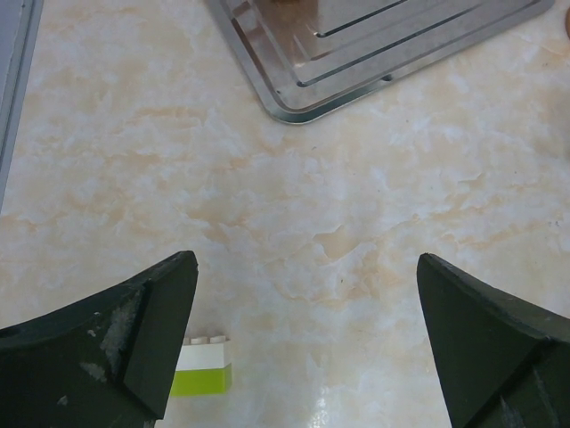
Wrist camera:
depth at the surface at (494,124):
37.8 cm
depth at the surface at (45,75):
41.7 cm
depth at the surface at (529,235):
34.9 cm
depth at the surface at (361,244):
35.6 cm
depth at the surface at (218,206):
37.3 cm
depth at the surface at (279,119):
38.5 cm
